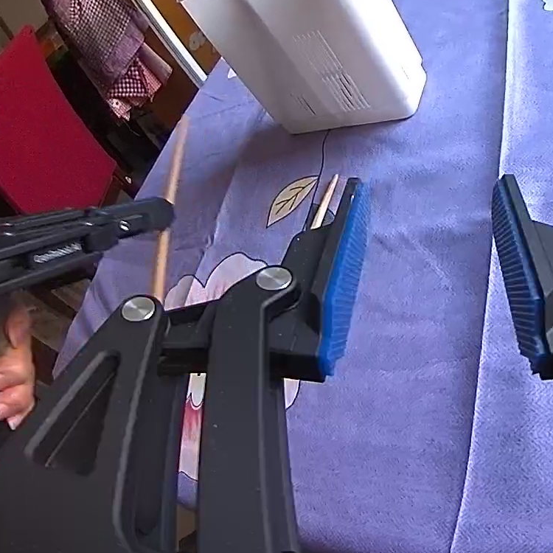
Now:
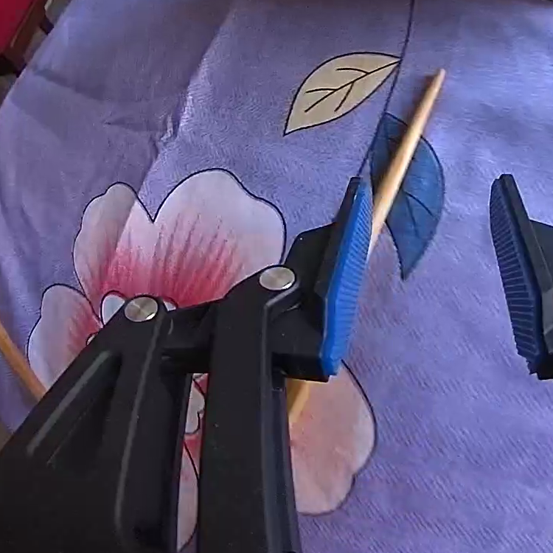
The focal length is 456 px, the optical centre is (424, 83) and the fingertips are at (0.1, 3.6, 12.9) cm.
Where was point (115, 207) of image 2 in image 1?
[183, 287]
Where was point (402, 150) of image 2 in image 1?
[317, 219]
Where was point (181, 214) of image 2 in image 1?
[218, 280]
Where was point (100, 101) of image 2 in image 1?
[169, 240]
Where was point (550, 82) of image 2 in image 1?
[389, 164]
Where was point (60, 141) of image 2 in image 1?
[144, 268]
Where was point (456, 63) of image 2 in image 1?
[345, 169]
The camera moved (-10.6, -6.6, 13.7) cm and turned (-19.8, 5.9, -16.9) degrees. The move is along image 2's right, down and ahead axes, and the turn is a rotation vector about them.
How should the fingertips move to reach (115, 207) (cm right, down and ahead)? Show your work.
Match in image 1: (183, 287)
Lens distortion: too large to triangulate
Depth ≈ 16.7 cm
Right of the camera ≈ -14.1 cm
Down from the camera ≈ 5.7 cm
Offset = (right, down, depth) - fingertips = (-14.1, 5.7, 16.7) - (0.1, 3.6, 12.9) = (-14.2, 2.1, 3.8) cm
Between the fingers? no
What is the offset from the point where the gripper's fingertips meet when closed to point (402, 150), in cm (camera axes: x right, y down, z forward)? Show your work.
Match in image 1: (317, 219)
Lens distortion: too large to triangulate
Depth ≈ 16.4 cm
Right of the camera = (x - centre x) * depth / focal length = (402 - 424) * 16.4 / 456 = -0.8 cm
Down from the camera = (y - centre y) * depth / focal length = (150 - 83) * 16.4 / 456 = 2.4 cm
Offset = (right, down, depth) - fingertips = (-0.8, 2.4, 16.4) - (0.1, 3.6, 12.9) = (-0.9, -1.2, 3.5) cm
Between the fingers? no
